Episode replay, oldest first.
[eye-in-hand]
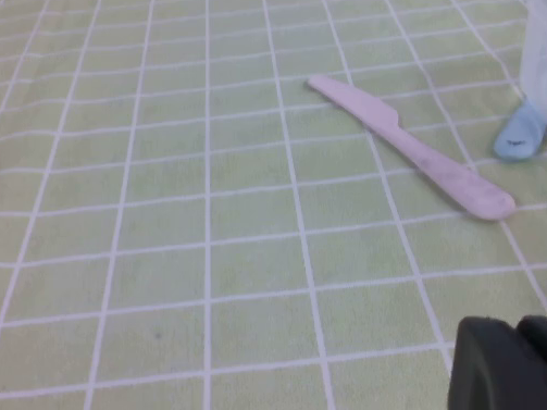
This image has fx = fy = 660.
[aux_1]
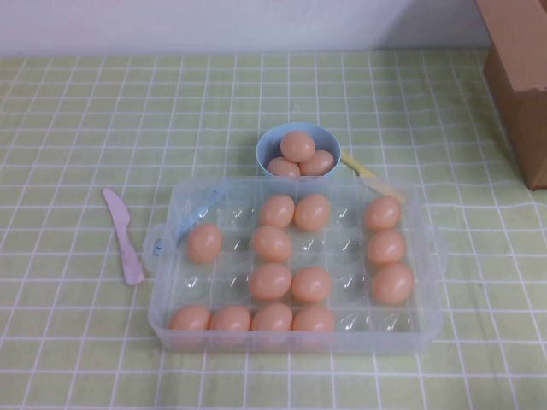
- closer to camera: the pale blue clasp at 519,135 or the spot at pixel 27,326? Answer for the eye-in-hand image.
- The spot at pixel 27,326.
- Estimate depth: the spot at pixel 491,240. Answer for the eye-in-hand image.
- 32.7cm.
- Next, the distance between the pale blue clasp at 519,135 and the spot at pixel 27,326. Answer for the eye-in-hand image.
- 28.2cm.
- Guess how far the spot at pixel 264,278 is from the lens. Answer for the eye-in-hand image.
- 32.3cm.
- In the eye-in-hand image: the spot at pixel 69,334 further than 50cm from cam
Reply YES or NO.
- NO.
